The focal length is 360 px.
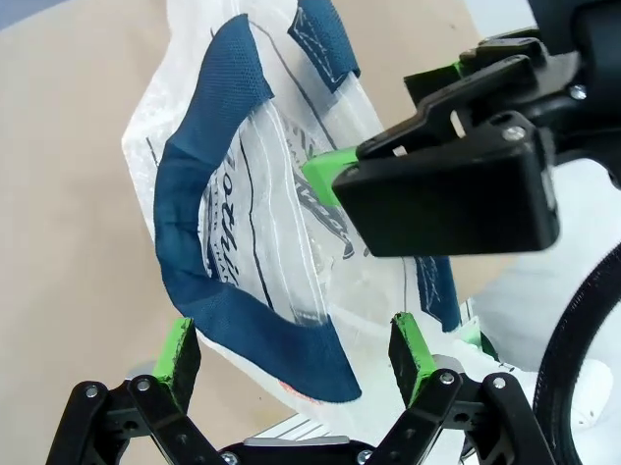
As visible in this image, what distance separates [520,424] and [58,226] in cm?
40.2

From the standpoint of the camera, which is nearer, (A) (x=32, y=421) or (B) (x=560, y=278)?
(A) (x=32, y=421)

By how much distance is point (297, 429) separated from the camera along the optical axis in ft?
1.46

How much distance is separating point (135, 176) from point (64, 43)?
18.5 cm

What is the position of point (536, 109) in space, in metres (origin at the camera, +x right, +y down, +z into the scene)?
(0.066, -0.036, 0.085)

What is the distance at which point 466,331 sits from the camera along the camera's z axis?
0.78 m

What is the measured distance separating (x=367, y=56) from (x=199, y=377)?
47.3cm

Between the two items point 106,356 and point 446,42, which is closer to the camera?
point 106,356

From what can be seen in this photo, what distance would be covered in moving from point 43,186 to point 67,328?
155 mm

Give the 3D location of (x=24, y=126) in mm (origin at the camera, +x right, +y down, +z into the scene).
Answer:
(-308, -116, 281)

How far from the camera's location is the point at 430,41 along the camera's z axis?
49.8cm

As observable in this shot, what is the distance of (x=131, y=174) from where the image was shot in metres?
0.34

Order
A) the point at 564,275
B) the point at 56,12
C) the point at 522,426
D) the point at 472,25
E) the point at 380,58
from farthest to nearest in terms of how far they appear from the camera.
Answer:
1. the point at 564,275
2. the point at 472,25
3. the point at 380,58
4. the point at 56,12
5. the point at 522,426

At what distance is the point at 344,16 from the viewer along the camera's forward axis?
17.05 inches

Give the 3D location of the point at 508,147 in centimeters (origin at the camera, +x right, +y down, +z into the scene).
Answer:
(4.6, -2.0, 7.2)

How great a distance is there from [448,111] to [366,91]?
385mm

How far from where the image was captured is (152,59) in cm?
33.7

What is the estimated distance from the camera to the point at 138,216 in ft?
1.14

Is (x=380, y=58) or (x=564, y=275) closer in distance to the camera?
(x=380, y=58)

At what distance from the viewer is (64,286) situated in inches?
12.37

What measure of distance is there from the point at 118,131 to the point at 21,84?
0.14 m

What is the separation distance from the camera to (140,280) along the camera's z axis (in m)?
0.35

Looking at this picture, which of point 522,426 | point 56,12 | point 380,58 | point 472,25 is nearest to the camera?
point 522,426
